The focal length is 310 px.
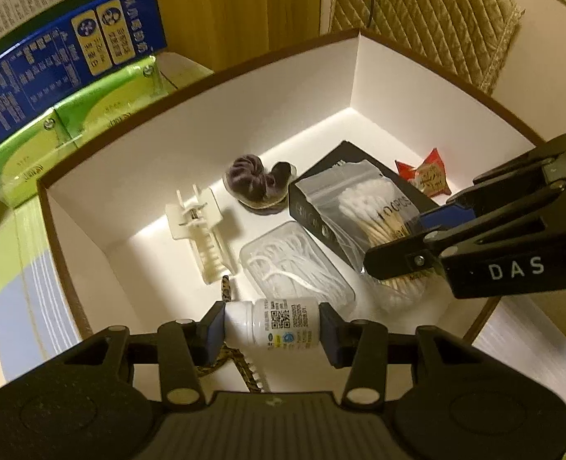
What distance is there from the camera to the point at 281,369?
0.673ft

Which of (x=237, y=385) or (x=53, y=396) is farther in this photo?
(x=237, y=385)

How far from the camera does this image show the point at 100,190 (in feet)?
0.67

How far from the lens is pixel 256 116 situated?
0.27m

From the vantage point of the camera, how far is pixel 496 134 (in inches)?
8.49

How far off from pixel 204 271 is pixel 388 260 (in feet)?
0.47

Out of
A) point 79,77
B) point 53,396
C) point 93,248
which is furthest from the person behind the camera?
point 79,77

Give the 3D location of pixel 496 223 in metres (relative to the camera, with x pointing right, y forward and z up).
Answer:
(0.080, 0.095, 0.003)

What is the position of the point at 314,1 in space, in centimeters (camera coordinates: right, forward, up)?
(8.5, 62.9, 58.8)

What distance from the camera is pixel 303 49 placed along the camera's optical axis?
0.24 meters

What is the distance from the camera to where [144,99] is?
0.30m

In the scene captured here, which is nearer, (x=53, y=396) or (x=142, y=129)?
(x=53, y=396)

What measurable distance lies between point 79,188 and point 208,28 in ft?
1.57

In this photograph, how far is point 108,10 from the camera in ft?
0.68

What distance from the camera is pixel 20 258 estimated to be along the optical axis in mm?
250

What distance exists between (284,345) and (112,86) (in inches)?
12.05

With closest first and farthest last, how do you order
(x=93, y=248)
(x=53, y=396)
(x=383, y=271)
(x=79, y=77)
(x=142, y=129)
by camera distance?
(x=53, y=396), (x=383, y=271), (x=142, y=129), (x=93, y=248), (x=79, y=77)

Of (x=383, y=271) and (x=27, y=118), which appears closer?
(x=383, y=271)

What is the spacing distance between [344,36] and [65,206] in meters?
0.29

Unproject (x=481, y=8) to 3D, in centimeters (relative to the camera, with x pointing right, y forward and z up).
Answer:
(35.4, 34.9, 39.3)

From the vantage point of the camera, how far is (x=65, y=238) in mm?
158

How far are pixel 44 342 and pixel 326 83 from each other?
0.38m

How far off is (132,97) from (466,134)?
349 mm
